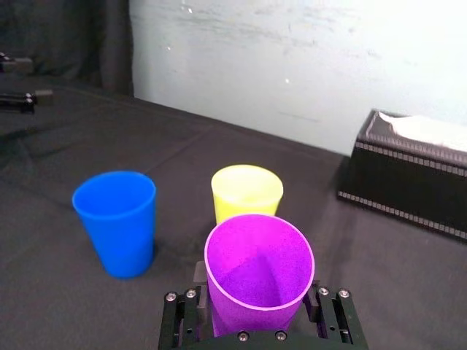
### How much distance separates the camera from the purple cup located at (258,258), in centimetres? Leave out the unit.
18.6

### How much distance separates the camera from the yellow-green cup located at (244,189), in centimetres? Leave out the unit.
28.9

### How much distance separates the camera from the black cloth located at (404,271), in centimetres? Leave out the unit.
29.3

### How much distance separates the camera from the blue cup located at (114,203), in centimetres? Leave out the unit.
27.0

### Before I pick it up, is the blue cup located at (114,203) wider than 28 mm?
Yes

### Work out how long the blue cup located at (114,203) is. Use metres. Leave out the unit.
0.096

